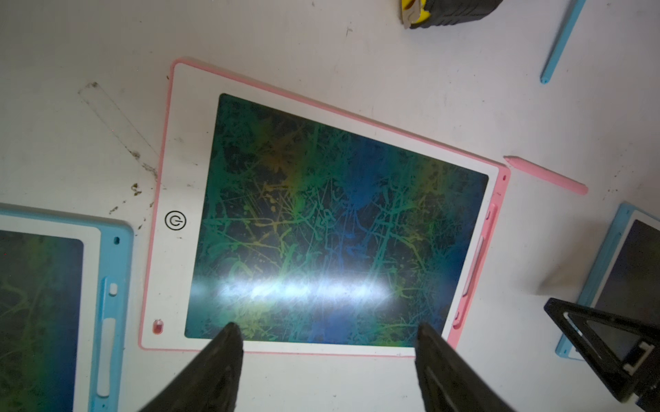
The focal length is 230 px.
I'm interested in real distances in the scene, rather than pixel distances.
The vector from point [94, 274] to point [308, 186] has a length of 15 centimeters.
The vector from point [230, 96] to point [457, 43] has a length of 18 centimeters.
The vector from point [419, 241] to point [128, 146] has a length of 23 centimeters.
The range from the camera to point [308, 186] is 18 centimeters.
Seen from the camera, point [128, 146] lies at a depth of 15 centimeters.
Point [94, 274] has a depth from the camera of 15 centimeters.
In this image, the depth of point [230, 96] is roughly 16 centimeters.
